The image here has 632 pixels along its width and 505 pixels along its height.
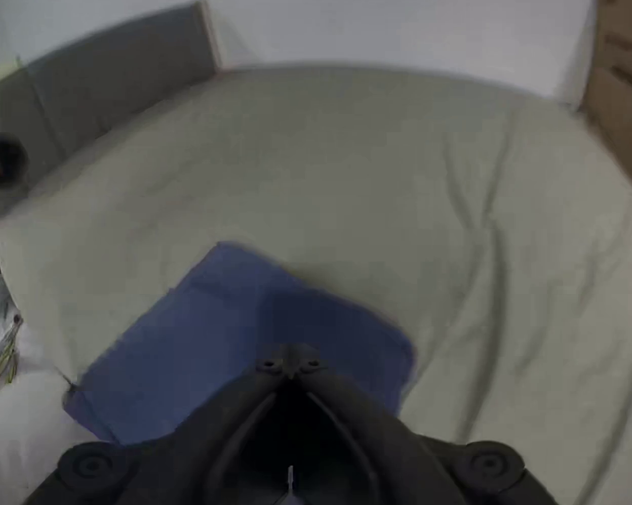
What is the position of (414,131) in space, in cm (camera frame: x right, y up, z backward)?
(19.0, 22.3, -49.3)

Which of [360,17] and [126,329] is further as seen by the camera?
[360,17]

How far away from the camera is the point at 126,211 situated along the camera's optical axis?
1.310 feet

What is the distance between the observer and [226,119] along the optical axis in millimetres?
620

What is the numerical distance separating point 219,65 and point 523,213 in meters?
1.324

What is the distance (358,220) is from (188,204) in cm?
24.7

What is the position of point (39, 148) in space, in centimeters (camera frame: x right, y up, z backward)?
(-79.4, 28.8, -52.6)

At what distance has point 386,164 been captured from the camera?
0.423 m

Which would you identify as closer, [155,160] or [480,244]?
[480,244]

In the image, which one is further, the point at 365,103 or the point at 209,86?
the point at 209,86

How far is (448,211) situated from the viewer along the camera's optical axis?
0.343m

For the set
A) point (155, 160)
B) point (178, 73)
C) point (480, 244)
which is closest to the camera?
point (480, 244)

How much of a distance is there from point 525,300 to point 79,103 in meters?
1.123

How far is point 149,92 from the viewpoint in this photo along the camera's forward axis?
0.822 metres

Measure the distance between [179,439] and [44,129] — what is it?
963 mm

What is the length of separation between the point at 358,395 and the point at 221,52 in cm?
146.0

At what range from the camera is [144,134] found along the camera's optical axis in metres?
0.635

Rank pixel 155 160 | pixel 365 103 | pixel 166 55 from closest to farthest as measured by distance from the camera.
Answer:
pixel 155 160 < pixel 365 103 < pixel 166 55

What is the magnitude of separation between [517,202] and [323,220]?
28.0 centimetres

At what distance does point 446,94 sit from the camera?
642mm

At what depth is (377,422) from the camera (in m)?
0.068

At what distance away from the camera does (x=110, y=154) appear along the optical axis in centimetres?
58.1

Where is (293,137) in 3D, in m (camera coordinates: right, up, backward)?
(-0.040, 0.215, -0.507)
